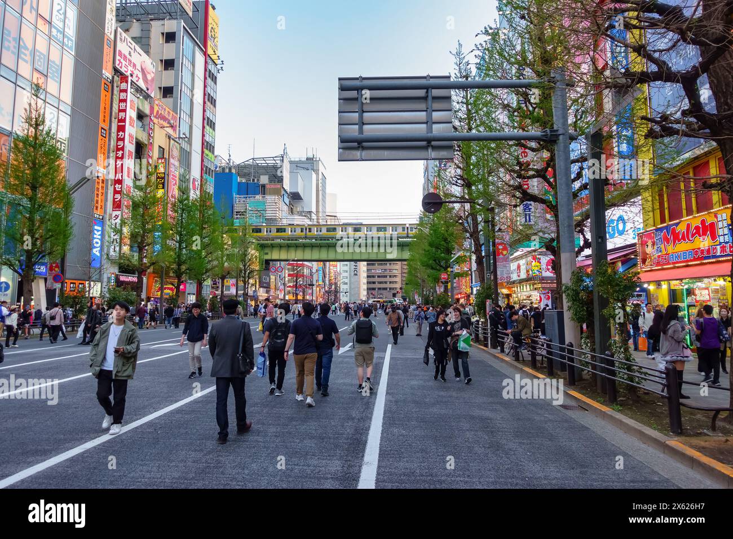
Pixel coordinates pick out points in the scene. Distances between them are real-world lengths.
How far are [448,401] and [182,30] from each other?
6922cm

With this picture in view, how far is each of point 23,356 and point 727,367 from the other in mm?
20469

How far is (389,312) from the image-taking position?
24688mm

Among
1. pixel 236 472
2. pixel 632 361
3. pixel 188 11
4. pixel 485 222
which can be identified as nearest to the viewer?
pixel 236 472

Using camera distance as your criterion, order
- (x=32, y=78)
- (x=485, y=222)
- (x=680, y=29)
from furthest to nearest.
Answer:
(x=32, y=78), (x=485, y=222), (x=680, y=29)

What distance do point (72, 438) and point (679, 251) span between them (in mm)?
17149

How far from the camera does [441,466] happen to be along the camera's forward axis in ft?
16.0

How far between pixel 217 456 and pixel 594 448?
14.5ft

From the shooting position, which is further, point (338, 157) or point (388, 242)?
point (388, 242)

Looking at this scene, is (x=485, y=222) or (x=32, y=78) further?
(x=32, y=78)

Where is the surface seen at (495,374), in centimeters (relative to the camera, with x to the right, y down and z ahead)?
(342, 277, 1246)

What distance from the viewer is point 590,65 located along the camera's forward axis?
7.46 metres

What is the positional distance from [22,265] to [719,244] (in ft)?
101

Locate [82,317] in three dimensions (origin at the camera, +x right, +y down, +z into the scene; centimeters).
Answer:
(-1675, 281, 2780)

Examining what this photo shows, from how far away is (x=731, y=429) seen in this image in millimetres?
6078

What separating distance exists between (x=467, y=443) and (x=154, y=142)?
52077mm

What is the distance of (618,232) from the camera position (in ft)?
66.4

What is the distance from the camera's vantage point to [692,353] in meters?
15.6

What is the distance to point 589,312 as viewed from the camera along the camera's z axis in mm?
9359

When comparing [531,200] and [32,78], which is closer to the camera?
[531,200]

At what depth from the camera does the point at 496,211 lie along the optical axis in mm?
17328

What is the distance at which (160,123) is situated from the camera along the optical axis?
51250 mm
